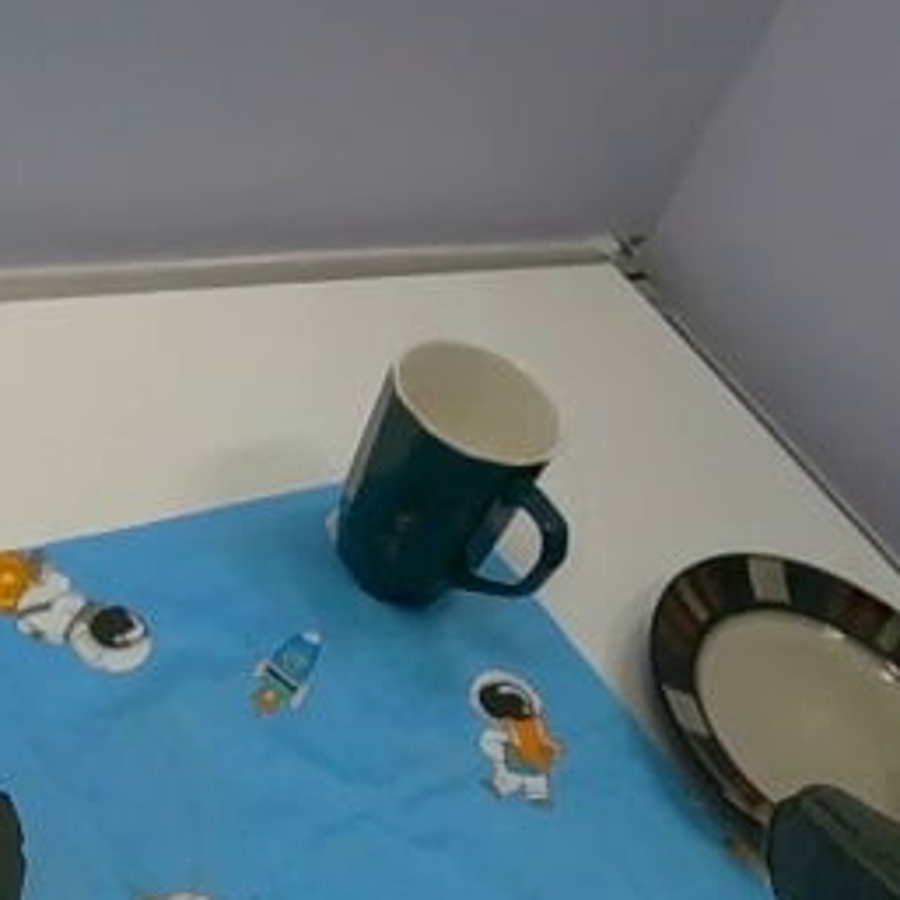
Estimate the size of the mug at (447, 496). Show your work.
Real size: about 11.5 cm
Edges: (437, 340), (454, 588)
Size in the image = sqrt((454 - 437)^2 + (588 - 340)^2) = 249 px
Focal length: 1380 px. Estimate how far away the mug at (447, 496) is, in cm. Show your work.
Depth = focal length * real size / size in the image = 1380 * 11.5 / 249 = 63.7 cm
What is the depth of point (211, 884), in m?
0.531
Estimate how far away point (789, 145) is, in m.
0.932
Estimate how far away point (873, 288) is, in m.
0.909
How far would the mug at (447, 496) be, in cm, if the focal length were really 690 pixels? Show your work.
Depth = focal length * real size / size in the image = 690 * 11.5 / 249 = 31.9 cm
